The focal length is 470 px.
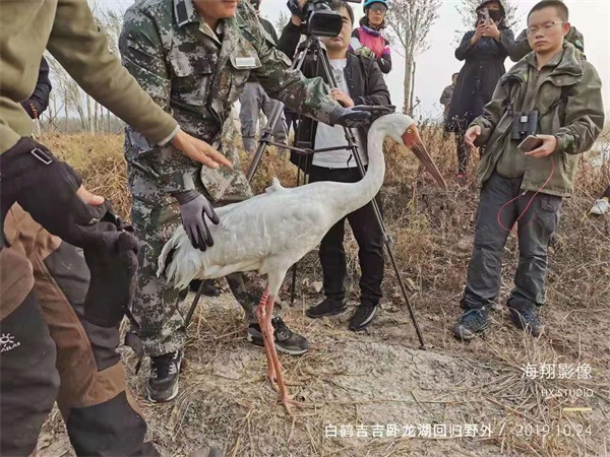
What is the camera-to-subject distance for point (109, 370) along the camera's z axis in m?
1.64

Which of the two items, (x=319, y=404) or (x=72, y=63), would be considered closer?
(x=72, y=63)

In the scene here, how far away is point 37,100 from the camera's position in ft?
11.0

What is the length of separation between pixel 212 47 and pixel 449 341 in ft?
8.13

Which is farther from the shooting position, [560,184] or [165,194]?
[560,184]

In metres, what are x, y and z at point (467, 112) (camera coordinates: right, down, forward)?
(1.80, -1.29, 5.18)

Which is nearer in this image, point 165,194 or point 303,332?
point 165,194

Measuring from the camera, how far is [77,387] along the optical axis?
1.60m

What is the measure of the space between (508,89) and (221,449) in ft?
9.98

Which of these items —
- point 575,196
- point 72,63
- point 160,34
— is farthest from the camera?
point 575,196

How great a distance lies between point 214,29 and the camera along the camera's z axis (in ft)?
7.59

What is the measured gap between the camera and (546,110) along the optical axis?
10.5 ft

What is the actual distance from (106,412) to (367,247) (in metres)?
2.14

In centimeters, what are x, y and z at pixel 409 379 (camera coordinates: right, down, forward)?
(63, 91, 281)

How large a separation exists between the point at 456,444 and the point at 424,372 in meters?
0.50

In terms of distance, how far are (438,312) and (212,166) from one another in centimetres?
253

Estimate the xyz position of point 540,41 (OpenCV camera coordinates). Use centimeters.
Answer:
(158, -126, 314)

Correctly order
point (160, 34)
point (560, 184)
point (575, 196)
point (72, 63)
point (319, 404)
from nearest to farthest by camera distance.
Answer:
point (72, 63), point (160, 34), point (319, 404), point (560, 184), point (575, 196)

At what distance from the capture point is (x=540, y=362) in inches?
115

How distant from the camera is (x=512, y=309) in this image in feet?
11.4

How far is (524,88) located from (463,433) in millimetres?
2341

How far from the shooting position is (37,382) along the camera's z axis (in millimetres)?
1369

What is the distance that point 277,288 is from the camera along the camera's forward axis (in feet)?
7.86
